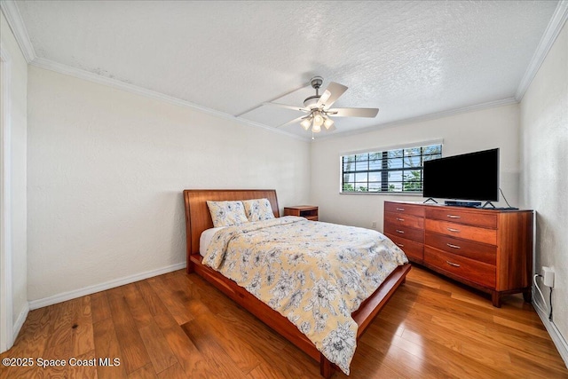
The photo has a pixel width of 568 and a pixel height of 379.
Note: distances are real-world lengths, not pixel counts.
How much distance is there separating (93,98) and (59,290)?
2.04m

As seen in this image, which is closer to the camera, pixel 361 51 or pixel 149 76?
pixel 361 51

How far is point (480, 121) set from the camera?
2984 mm

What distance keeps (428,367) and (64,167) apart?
11.7 ft

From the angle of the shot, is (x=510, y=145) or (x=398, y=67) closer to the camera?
(x=398, y=67)

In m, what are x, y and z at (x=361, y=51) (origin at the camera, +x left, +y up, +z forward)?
(-0.70, 1.25, 1.86)

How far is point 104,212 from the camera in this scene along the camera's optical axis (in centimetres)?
234

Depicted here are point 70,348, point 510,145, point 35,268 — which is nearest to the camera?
point 70,348

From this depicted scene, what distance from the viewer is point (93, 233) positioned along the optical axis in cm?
227

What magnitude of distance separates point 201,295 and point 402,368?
1.90 metres

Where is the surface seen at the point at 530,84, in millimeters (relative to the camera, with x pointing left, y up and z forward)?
(-2683, 1141, 2248)

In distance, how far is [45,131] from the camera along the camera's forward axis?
6.60 feet

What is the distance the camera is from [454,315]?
1892mm

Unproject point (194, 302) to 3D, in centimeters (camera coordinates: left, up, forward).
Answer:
(91, -116, 212)

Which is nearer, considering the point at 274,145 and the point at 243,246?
the point at 243,246

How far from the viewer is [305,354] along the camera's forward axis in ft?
4.79

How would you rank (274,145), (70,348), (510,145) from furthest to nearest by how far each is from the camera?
(274,145) → (510,145) → (70,348)

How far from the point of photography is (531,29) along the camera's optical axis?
1.58 metres

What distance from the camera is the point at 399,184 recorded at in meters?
3.89

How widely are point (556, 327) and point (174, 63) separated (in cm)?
394

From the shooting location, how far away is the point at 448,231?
249 centimetres

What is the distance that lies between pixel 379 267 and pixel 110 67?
3.41 metres

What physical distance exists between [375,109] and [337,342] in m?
2.09
